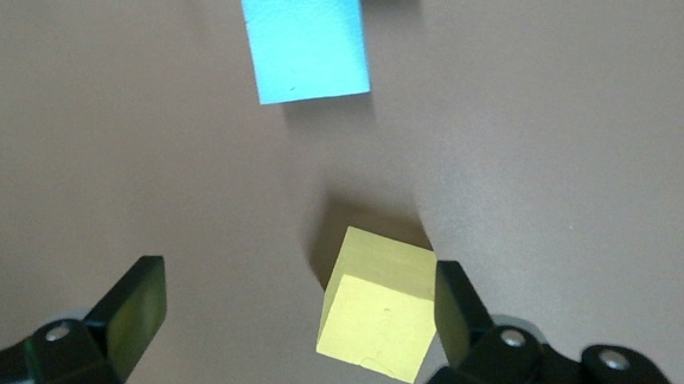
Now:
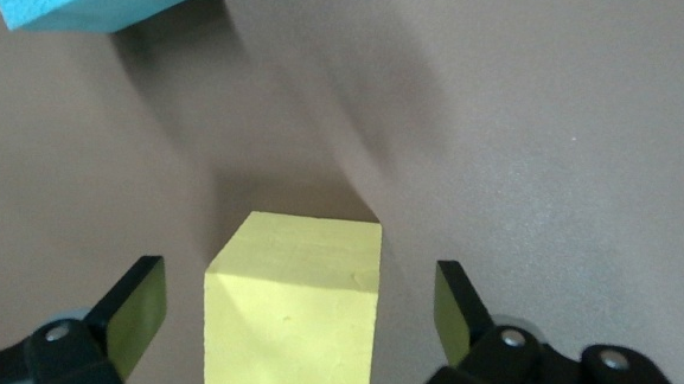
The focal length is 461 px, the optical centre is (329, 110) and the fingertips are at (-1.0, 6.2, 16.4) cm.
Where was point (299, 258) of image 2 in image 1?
[393, 272]
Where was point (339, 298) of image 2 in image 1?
[424, 305]
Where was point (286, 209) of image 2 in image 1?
[373, 229]
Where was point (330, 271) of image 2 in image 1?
[415, 285]
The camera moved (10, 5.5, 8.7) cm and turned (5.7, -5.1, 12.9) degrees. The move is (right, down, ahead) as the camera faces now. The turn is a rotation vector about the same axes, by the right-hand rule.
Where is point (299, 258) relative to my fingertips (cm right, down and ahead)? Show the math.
Match in image 1: (393, 272)
Lens distortion: small
With the camera's turn undone = (393, 272) rotated by (-5.7, 5.1, -12.9) degrees = (481, 305)
Disparity in x = 481 − 299 = 182 px
Pixels from centre = 481 − 329 = 152 px
Depth = (focal length × move right − pixels from centre × move ahead) ÷ disparity = (461 × 10 − 152 × 8.7) ÷ 182 = (4610 − 1322.4) ÷ 182 = 3287.6 ÷ 182 = 18.1 cm
Right of the camera = (x − centre x) × depth ÷ focal length = (299 − 329) × 18.1 ÷ 461 = -1.2 cm
Down from the camera = (y − centre y) × depth ÷ focal length = (258 − 110) × 18.1 ÷ 461 = 5.8 cm
From the fingertips = (right, down, depth) − fingertips = (-1.2, 5.8, 18.1) − (-1.0, 6.2, 16.4) = (-0.2, -0.4, 1.7) cm
Would the fingertips close on that exact spot? no
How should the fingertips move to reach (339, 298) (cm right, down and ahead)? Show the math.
Match in image 1: (424, 305)
Lens distortion: small
With the camera's turn undone = (424, 305) rotated by (-5.7, 5.1, -12.9) degrees = (523, 334)
Disparity in x = 523 − 339 = 184 px
Pixels from centre = 523 − 329 = 194 px
Depth = (focal length × move right − pixels from centre × move ahead) ÷ disparity = (461 × 10 − 194 × 8.7) ÷ 184 = (4610 − 1687.8) ÷ 184 = 2922.2 ÷ 184 = 15.9 cm
Right of the camera = (x − centre x) × depth ÷ focal length = (339 − 329) × 15.9 ÷ 461 = 0.3 cm
Down from the camera = (y − centre y) × depth ÷ focal length = (298 − 110) × 15.9 ÷ 461 = 6.5 cm
From the fingertips = (right, down, depth) − fingertips = (0.3, 6.5, 15.9) − (-1.0, 6.2, 16.4) = (1.3, 0.3, -0.5) cm
Would the fingertips close on that exact spot? yes
